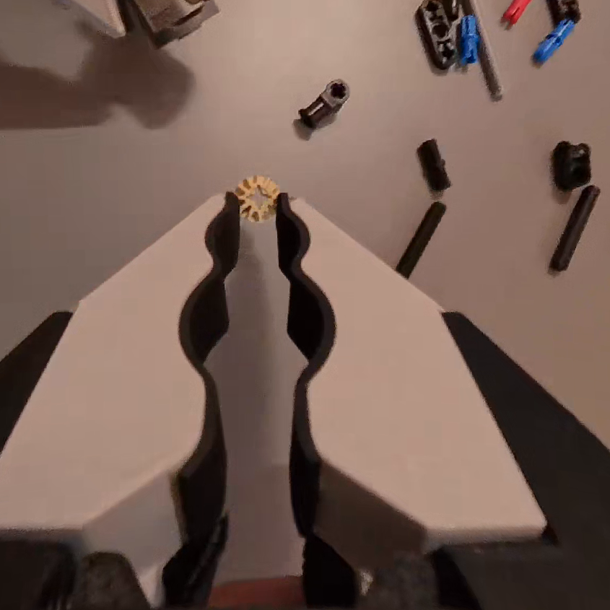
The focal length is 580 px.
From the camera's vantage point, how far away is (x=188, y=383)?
0.267ft

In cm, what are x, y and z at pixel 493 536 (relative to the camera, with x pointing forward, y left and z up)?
(6.8, -2.0, -2.5)

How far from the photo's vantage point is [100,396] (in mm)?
78

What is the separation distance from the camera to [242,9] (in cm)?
17.1

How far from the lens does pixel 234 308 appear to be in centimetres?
16.7

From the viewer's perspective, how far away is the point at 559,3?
195mm

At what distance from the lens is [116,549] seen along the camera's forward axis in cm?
6.6

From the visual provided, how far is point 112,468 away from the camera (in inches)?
2.74

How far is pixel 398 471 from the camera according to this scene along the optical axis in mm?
73

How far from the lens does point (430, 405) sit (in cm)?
8.2
